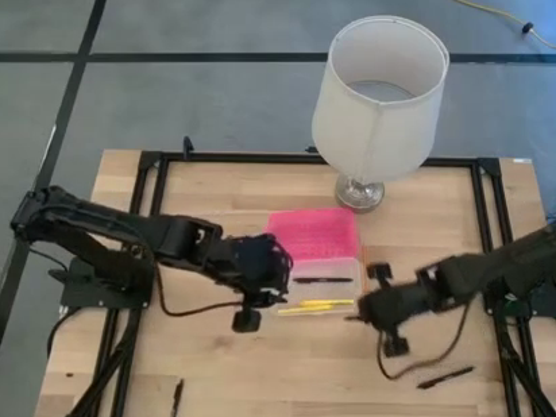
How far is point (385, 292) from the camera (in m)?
0.71
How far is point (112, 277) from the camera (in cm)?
89.1
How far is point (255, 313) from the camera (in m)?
0.71
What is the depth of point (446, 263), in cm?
70.1
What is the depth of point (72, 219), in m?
0.64
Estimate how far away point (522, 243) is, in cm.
67.3
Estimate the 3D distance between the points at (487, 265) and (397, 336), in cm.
22.2
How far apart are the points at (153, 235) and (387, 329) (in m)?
0.46
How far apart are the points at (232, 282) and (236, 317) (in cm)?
6.5
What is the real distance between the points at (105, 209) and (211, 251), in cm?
17.2
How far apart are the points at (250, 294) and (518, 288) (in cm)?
56.3
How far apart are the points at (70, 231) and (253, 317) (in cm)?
36.5
